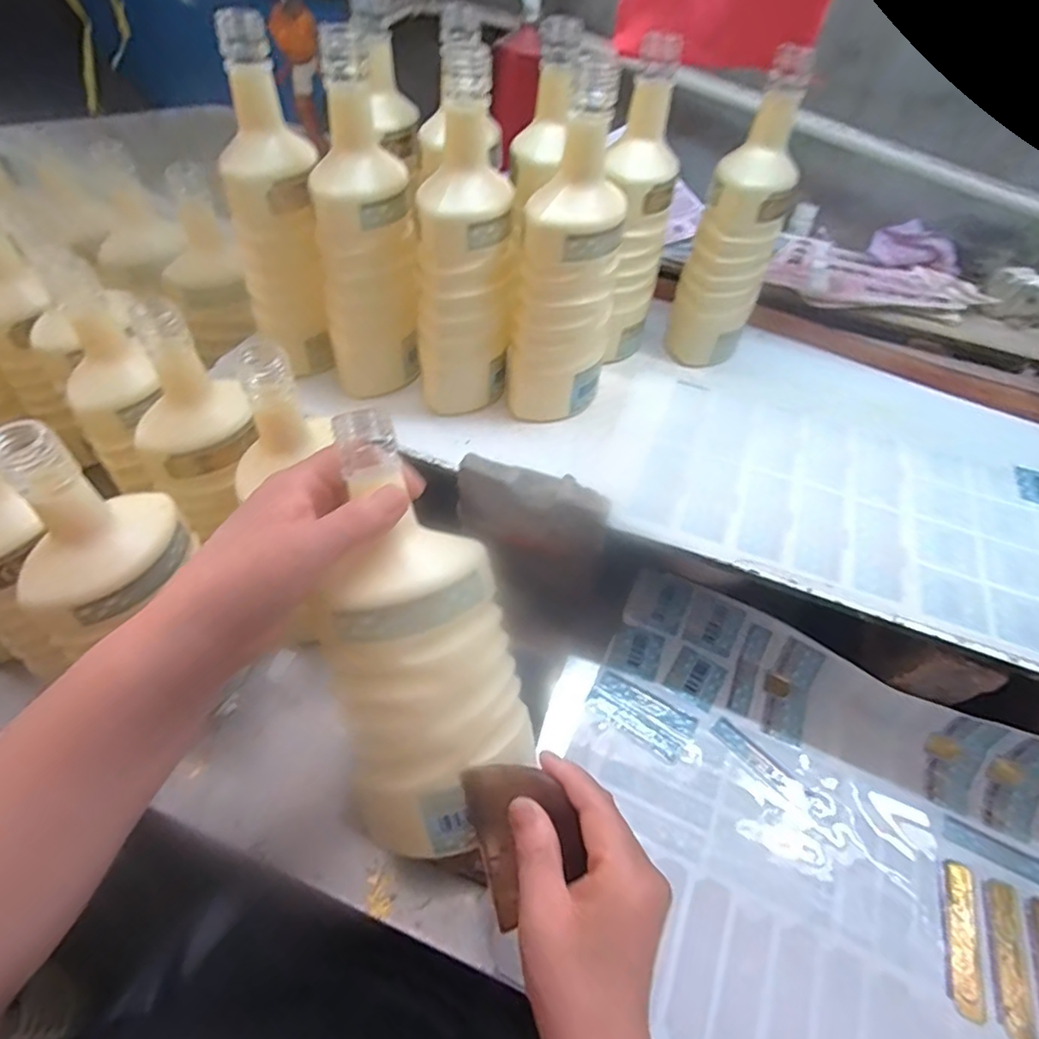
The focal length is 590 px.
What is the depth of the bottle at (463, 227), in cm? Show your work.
Edge pixels: (463, 44), (461, 415)
Actual size ≈ 29.7 cm
Size in pixels = sqrt((463 - 461)^2 + (415 - 44)^2) = 371 px
Distance from the camera = focal length * actual size / size in pixels = 590 * 29.7 / 371 = 47.2 cm
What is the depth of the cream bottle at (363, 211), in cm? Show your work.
Edge pixels: (347, 25), (377, 396)
Actual size ≈ 30.3 cm
Size in pixels = sqrt((377 - 347)^2 + (396 - 25)^2) = 372 px
Distance from the camera = focal length * actual size / size in pixels = 590 * 30.3 / 372 = 48.1 cm
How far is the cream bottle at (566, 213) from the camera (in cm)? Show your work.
Edge pixels: (602, 48), (547, 422)
Actual size ≈ 30.0 cm
Size in pixels = sqrt((602 - 547)^2 + (422 - 48)^2) = 378 px
Distance from the camera = focal length * actual size / size in pixels = 590 * 30.0 / 378 = 46.8 cm
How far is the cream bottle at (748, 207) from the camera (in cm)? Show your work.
Edge pixels: (799, 48), (694, 367)
Actual size ≈ 30.6 cm
Size in pixels = sqrt((799 - 694)^2 + (367 - 48)^2) = 336 px
Distance from the camera = focal length * actual size / size in pixels = 590 * 30.6 / 336 = 53.7 cm
